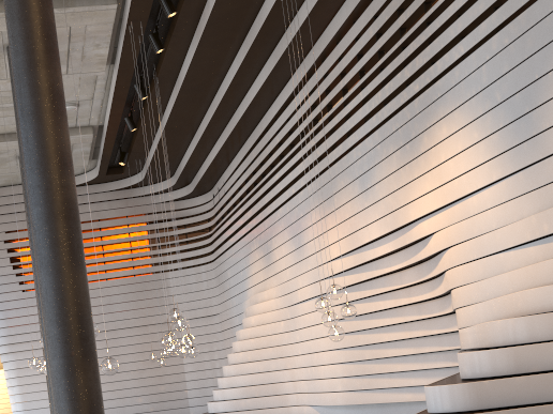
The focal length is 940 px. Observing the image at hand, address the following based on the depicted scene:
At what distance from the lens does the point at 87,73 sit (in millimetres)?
13161

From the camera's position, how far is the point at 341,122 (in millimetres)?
11102

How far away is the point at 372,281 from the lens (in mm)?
10851

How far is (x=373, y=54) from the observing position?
33.0 feet

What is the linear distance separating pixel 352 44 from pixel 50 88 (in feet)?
14.7

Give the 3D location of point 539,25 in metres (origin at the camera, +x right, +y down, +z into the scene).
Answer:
(1.76, -1.20, 6.92)

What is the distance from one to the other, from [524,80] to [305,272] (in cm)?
610

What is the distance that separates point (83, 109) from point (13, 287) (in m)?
5.76

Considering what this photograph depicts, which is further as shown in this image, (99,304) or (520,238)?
(99,304)

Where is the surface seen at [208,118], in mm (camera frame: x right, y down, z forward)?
(-1068, -1362, 14994)

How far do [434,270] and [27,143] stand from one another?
4120 mm

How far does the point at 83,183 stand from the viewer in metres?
19.5

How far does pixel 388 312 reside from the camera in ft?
35.3

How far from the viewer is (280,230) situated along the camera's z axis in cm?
1382

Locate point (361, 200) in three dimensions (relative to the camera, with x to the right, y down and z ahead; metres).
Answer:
(0.91, -0.05, 10.50)

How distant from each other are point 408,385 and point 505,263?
366 cm

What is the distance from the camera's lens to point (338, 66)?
1115 cm

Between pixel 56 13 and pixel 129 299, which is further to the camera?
pixel 129 299

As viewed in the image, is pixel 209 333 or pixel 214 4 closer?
pixel 214 4

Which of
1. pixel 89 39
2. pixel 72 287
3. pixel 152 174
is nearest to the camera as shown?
pixel 72 287

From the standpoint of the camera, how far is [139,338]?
19.3 metres

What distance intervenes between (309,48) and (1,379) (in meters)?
25.3

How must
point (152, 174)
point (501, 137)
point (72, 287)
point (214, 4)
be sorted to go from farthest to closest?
point (152, 174)
point (214, 4)
point (501, 137)
point (72, 287)
